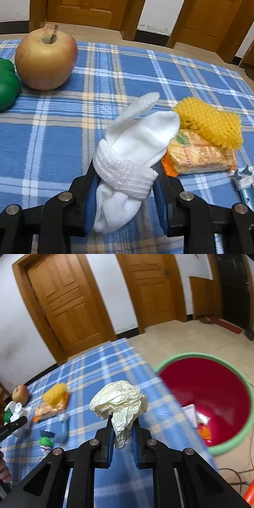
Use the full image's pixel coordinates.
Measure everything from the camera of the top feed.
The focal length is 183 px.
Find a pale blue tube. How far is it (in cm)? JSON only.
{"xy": [252, 195], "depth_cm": 14.7}
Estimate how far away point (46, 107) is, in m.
0.17
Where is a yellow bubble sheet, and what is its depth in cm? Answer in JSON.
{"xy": [210, 123], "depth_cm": 16.8}
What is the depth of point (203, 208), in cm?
6.7
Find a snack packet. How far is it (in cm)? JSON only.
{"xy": [199, 155], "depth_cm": 15.0}
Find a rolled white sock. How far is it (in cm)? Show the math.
Pixel: (136, 144)
Edge pixels: (96, 148), (157, 176)
Apparent size = √((157 - 96)² + (176 - 148)²) = 67 px
Actual size ≈ 3.6 cm
Depth = focal length · actual size / apparent size = 183 · 3.6 / 67 = 9.8 cm
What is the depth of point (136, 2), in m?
1.36
